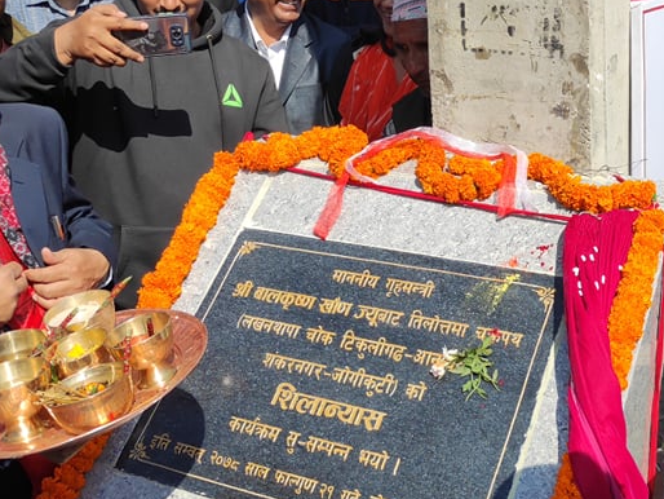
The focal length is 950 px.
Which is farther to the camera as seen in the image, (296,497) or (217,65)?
(217,65)

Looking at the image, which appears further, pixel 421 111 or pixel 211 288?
pixel 421 111

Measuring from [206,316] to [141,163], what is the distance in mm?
682

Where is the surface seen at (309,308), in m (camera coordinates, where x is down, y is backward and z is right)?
(0.14, -2.39, -0.05)

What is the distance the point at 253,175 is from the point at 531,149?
0.78 m

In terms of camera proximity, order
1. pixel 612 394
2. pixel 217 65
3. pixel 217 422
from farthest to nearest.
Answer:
pixel 217 65, pixel 217 422, pixel 612 394

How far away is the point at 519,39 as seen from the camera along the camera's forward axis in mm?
2456

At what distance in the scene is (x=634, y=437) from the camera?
2.11m

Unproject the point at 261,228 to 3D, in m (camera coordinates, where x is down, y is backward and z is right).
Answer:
(-0.06, -2.61, -0.19)

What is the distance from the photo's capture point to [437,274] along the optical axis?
229 cm

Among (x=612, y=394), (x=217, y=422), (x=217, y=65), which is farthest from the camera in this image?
(x=217, y=65)

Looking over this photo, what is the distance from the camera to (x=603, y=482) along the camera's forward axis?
1894 mm

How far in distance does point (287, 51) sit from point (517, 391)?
1.89 meters

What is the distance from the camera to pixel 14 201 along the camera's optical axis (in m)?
2.50

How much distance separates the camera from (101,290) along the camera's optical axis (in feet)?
7.46

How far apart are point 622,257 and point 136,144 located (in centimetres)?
156

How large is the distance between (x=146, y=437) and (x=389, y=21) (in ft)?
5.36

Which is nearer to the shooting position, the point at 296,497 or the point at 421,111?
the point at 296,497

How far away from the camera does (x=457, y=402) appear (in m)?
2.10

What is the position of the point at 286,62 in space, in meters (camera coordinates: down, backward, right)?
(-0.69, -3.51, -0.17)

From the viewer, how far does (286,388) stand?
7.55 ft

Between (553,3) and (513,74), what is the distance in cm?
23

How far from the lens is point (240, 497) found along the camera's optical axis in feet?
7.23
